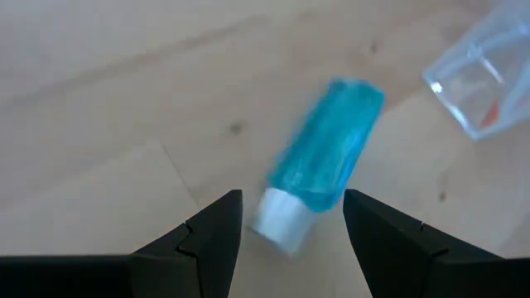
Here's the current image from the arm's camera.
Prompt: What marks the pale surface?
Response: Wood grain with dark knots

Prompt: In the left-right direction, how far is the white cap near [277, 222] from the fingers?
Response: left by 6 millimetres

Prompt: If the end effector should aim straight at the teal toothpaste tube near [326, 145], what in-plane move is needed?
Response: right by 17 millimetres and up by 16 millimetres

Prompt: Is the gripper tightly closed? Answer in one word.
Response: No

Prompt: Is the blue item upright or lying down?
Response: The blue item is lying down.

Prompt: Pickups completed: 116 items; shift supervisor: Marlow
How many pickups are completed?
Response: 116 items have been picked up.

